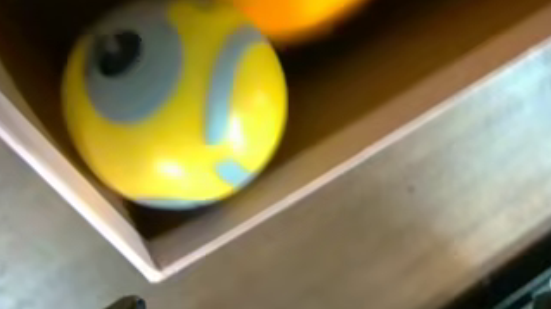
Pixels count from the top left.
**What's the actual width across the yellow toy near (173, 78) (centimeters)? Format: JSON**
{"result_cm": 5.3}

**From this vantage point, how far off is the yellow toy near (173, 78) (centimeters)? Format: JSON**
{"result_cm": 12.9}

